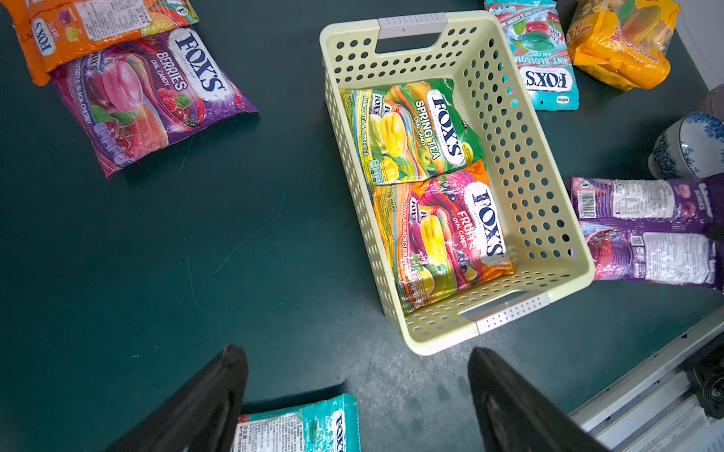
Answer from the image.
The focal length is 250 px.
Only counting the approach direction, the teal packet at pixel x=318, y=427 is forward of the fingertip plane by 2.6 inches.
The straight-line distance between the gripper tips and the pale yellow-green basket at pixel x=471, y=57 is 14.3 inches.
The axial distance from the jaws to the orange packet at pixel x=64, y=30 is 9.3 inches.
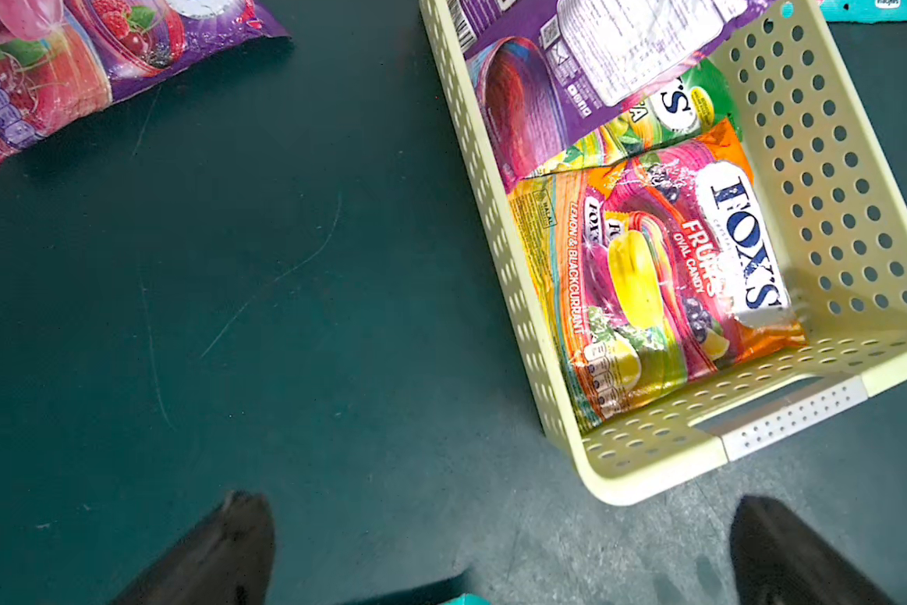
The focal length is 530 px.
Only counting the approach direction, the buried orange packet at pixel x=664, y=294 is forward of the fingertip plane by 7.4 inches.
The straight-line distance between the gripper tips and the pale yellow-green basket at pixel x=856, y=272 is 11.4 inches.
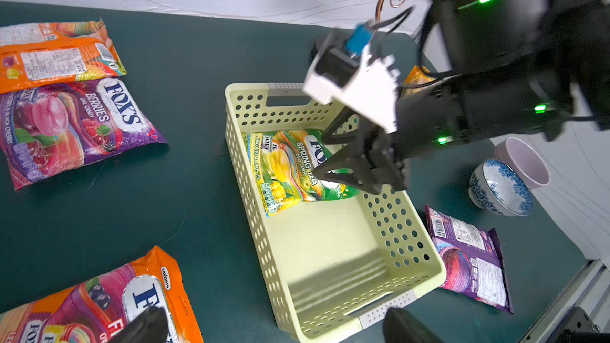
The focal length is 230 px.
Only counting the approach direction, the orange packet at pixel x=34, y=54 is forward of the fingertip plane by 10.5 inches.
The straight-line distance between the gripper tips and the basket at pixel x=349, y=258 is 10.4 inches.
